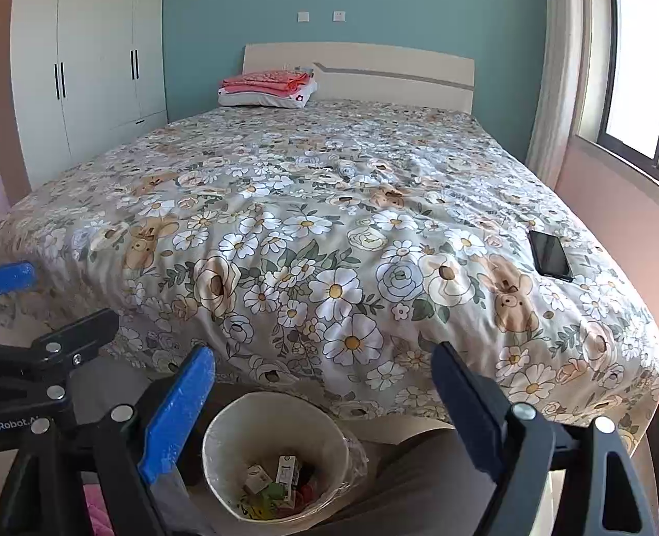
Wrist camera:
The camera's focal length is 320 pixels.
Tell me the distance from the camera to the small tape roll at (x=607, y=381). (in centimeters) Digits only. can't see any small tape roll
Can you tell how far the flat black phone is from the camera? (in centimeters) Digits only. 52.5
Locate a white wardrobe and estimate the distance from the camera (centimeters). (x=86, y=66), 143.2 cm
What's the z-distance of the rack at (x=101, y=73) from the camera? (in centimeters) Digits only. rack not visible
